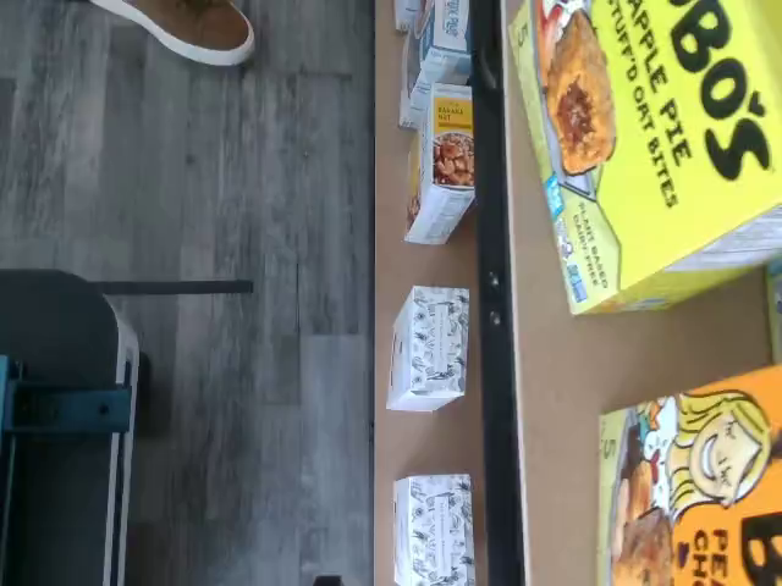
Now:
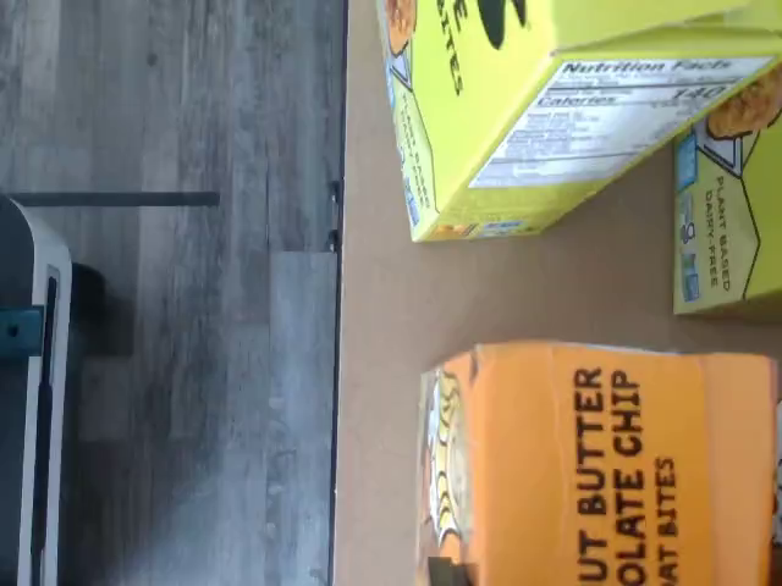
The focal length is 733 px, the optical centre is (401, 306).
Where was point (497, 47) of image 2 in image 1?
[731, 180]
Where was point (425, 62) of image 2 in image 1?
[621, 182]
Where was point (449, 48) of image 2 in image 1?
[660, 175]
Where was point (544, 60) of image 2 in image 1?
out of view
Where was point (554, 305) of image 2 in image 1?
[684, 365]
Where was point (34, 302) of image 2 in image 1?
[117, 382]
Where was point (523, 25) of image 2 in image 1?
[766, 168]
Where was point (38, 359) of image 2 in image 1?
[117, 436]
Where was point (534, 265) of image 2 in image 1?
[666, 333]
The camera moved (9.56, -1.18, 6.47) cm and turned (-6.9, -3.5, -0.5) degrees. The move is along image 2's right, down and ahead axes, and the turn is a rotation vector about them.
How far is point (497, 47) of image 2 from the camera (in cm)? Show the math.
Same point in image 1: (731, 180)
Lens distortion: small
Corrected for the turn = (731, 180) rotated by (6.9, 3.5, 0.5) degrees = (799, 85)
Disparity in x = 799 - 497 = 302 px
Pixels from centre = 799 - 401 = 398 px
Depth = (focal length × move right - pixels from centre × move ahead) / disparity = (733 × 9.56 - 398 × 6.47) / 302 = (7007.48 - 2575.06) / 302 = 4432.42 / 302 = 14.7 cm
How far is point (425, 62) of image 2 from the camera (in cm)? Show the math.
Same point in image 1: (621, 182)
Lens distortion: small
Corrected for the turn = (621, 182) rotated by (6.9, 3.5, 0.5) degrees = (679, 87)
Disparity in x = 679 - 425 = 254 px
Pixels from centre = 679 - 401 = 278 px
Depth = (focal length × move right - pixels from centre × move ahead) / disparity = (733 × 9.56 - 278 × 6.47) / 254 = (7007.48 - 1798.66) / 254 = 5208.82 / 254 = 20.5 cm
